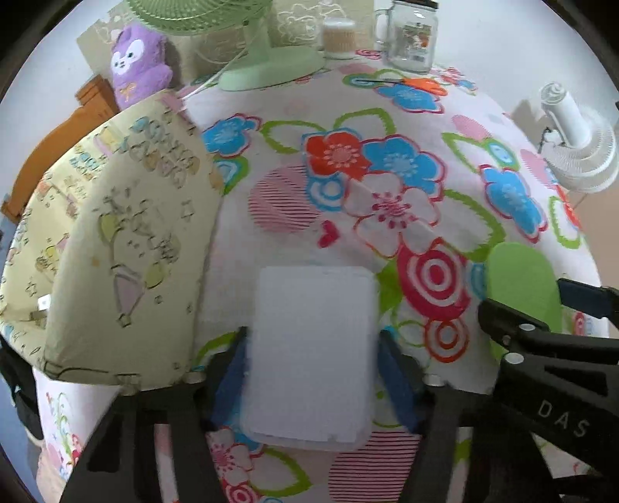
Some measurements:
Q1. What is the distance between the camera and the pale yellow printed gift bag at (116, 240) (cm)?
A1. The pale yellow printed gift bag at (116, 240) appears at a camera distance of 6.9 centimetres.

Q2. What is the distance between the camera and the flowered tablecloth at (348, 186) (cm)?
A2. The flowered tablecloth at (348, 186) appears at a camera distance of 16.3 centimetres.

Q3. What is the distance between the camera and the spot at pixel (193, 202) (cm)?
A3. The spot at pixel (193, 202) appears at a camera distance of 12.8 centimetres.

Q4. What is the distance between the camera and the spot at pixel (327, 394) (cm)?
A4. The spot at pixel (327, 394) appears at a camera distance of 8.9 centimetres.

Q5. What is the distance between the camera and the spot at pixel (311, 252) (cm)?
A5. The spot at pixel (311, 252) appears at a camera distance of 14.6 centimetres.

Q6. What is the distance between the camera and the spot at pixel (232, 302) (cm)?
A6. The spot at pixel (232, 302) appears at a camera distance of 13.8 centimetres.

Q7. What's nearer the camera in this picture, the spot at pixel (273, 158) or the spot at pixel (234, 386)?
A7. Weighing the spot at pixel (273, 158) against the spot at pixel (234, 386) for camera distance, the nearer is the spot at pixel (234, 386).

Q8. Report the depth value at the spot at pixel (137, 269). Answer in cm.
A8. The z-distance from the camera to the spot at pixel (137, 269) is 8.1 centimetres.

